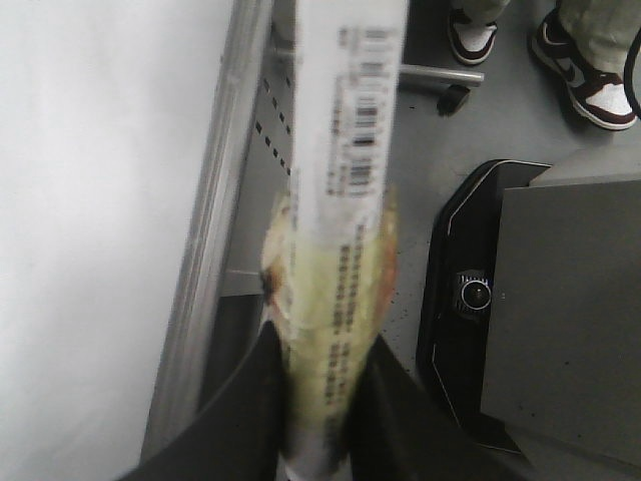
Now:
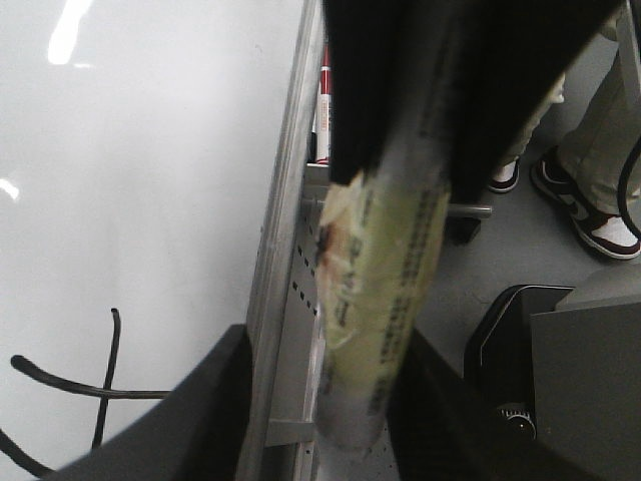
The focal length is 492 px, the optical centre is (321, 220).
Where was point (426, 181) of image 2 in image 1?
moved
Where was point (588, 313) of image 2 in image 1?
[562, 189]
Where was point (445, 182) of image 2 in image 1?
moved
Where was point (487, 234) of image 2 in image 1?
[474, 105]
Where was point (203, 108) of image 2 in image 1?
out of view
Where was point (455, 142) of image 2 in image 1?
moved
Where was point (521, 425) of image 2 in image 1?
[478, 290]
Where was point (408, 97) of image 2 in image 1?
moved
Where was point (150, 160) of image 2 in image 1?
out of view
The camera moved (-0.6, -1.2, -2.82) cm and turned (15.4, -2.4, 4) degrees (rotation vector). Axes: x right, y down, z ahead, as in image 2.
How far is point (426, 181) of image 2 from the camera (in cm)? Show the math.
Match in image 1: it moved, so can't triangulate
Depth ~ 8.3 cm
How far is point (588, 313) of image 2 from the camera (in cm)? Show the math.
Match in image 1: (562, 189)
Lens distortion: small
Corrected for the turn = (562, 189) rotated by (-15.4, 2.4, -4) degrees = (594, 305)
Shift in y = 305 - 313 = -8 px, too small to triangulate
Depth ~ 68.3 cm
